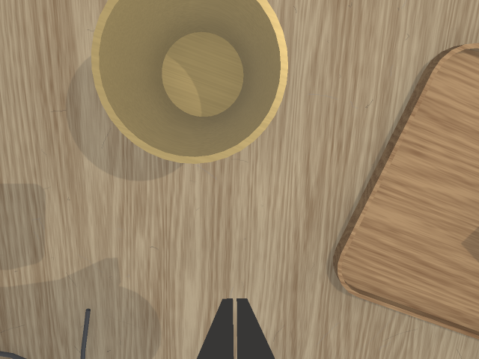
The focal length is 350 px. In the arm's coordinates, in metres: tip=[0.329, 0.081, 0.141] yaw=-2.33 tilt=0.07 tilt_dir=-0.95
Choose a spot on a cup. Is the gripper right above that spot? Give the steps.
Cup: pixel (189, 74)
Spot straight below the gripper: (230, 188)
Error right in the picture ~ -0.024 m
Error up in the picture ~ 0.072 m
Picture right, in the arm's axes = (cos(yaw), sin(yaw)) = (cos(-2.33), sin(-2.33)) = (-0.688, -0.725)
Picture up, in the arm's axes = (-sin(yaw), cos(yaw)) = (0.725, -0.688)
Move = error right * picture right + error up * picture up = -0.024 * (-0.688, -0.725) + 0.072 * (0.725, -0.688) = (0.069, -0.032) m
Target = tip + move = (0.329, 0.081) + (0.069, -0.032) = (0.398, 0.049) m
Length of the move = sqrt(0.069**2 + (-0.032)**2) = 0.076 m
Lined up (within 0.02 m)? 0.076 >= 0.02, so no
